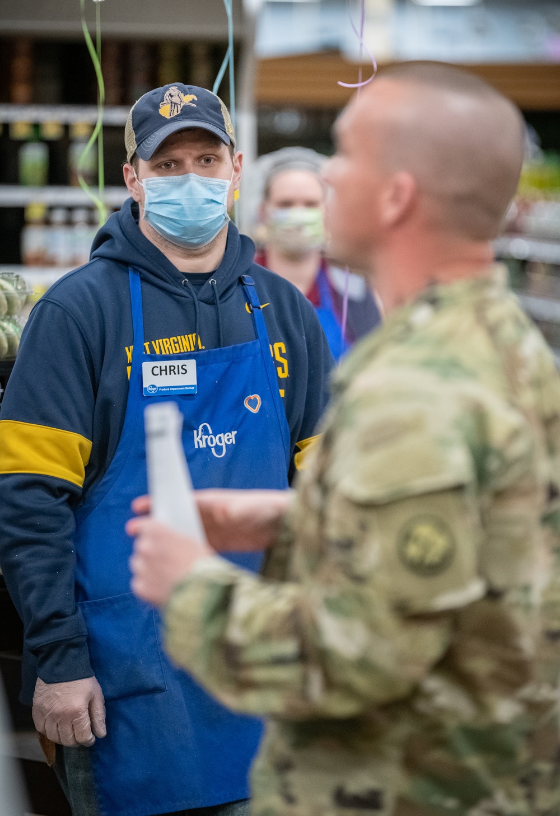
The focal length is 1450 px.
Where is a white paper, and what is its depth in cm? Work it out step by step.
Pixel: (169, 470)
Endpoints: (157, 404), (183, 533)
Apparent size = sqrt((183 - 157)^2 + (533 - 404)^2) = 132 px
Real size: about 14.8 cm
Depth = focal length * real size / apparent size = 1450 * 14.8 / 132 = 162.6 cm
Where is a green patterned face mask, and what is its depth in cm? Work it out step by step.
Pixel: (295, 229)
Endpoints: (266, 229), (324, 230)
Apparent size = sqrt((324 - 266)^2 + (230 - 229)^2) = 58 px
Real size: about 13.9 cm
Depth = focal length * real size / apparent size = 1450 * 13.9 / 58 = 347.5 cm
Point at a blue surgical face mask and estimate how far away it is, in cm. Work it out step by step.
Pixel: (186, 207)
Endpoints: (144, 201), (227, 213)
Apparent size = sqrt((227 - 144)^2 + (213 - 201)^2) = 84 px
Real size: about 13.8 cm
Depth = focal length * real size / apparent size = 1450 * 13.8 / 84 = 238.2 cm
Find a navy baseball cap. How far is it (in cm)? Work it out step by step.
Pixel: (174, 117)
Endpoints: (125, 129), (224, 105)
Apparent size = sqrt((224 - 125)^2 + (129 - 105)^2) = 102 px
Real size: about 16.9 cm
Depth = focal length * real size / apparent size = 1450 * 16.9 / 102 = 240.2 cm
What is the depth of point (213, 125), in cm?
240.0
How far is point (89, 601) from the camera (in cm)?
228.0
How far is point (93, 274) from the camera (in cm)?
234.8
